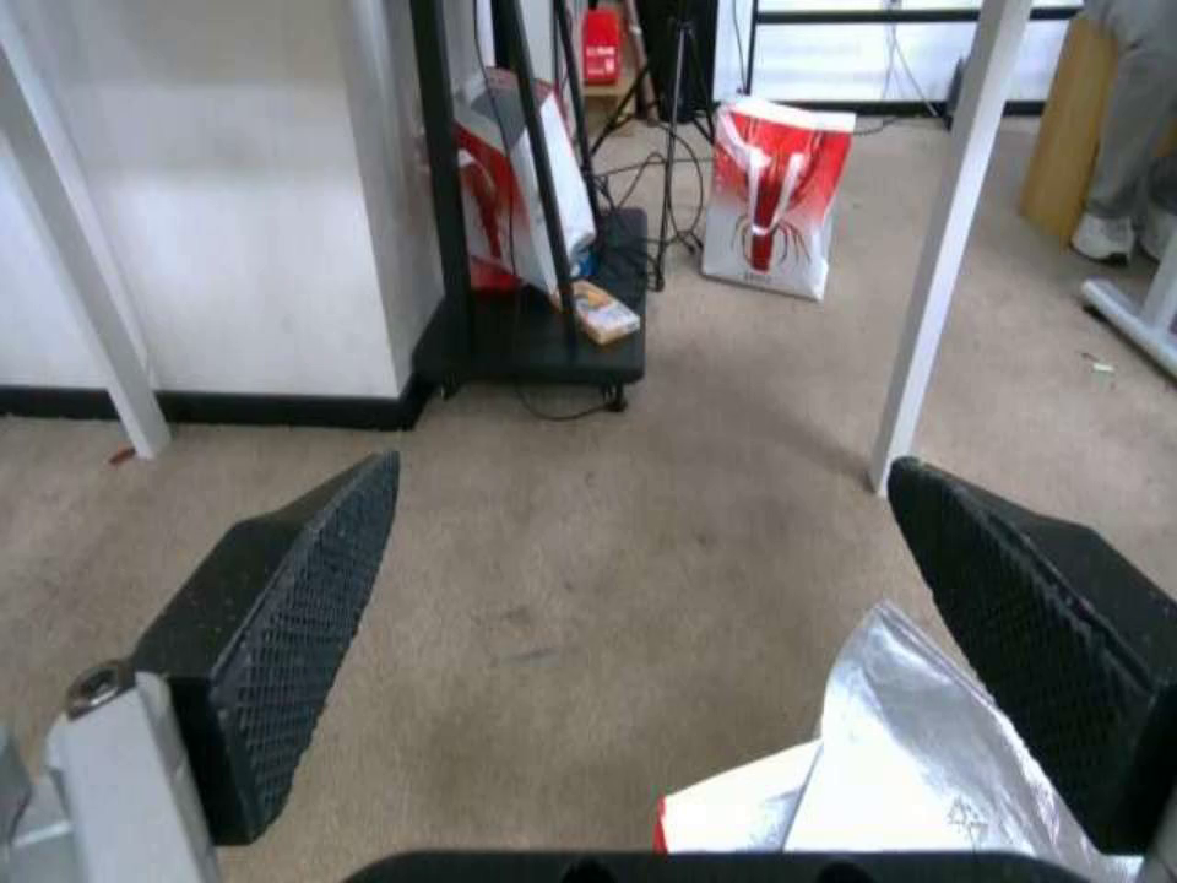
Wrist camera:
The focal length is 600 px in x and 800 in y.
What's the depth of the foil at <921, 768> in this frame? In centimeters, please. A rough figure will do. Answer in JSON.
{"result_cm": 35}
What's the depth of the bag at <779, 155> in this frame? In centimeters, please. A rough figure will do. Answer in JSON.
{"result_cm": 128}
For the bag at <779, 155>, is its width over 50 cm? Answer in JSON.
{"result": false}
